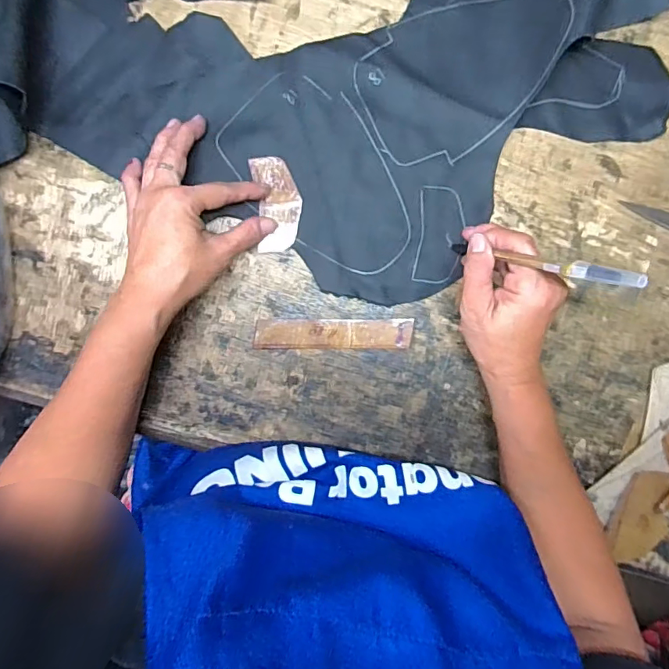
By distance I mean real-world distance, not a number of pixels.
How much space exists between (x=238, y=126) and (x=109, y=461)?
0.870 feet

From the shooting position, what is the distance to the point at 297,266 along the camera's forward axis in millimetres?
393

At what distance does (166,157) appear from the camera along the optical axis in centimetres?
35.1

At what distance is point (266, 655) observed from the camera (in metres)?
0.199

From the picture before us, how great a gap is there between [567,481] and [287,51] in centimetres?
38.4

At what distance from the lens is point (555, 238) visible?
15.60 inches

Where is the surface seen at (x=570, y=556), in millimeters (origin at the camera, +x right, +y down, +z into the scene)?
(162, 152, 338)

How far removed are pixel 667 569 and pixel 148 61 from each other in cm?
59.1

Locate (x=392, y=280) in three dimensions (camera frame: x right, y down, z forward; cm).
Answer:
(4.6, -4.3, 39.4)

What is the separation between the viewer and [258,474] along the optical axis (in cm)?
34.3

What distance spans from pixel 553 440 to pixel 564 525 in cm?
5.8

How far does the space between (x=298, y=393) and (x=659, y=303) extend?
0.991ft

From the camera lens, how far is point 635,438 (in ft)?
1.335

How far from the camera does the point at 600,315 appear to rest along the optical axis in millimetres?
402

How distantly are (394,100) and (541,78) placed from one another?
4.20 inches

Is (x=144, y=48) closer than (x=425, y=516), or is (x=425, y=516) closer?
(x=425, y=516)

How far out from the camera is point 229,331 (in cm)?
39.8

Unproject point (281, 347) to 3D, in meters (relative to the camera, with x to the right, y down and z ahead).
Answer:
(-0.043, 0.010, 0.398)

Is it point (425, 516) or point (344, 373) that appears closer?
point (425, 516)

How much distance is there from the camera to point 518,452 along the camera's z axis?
360mm
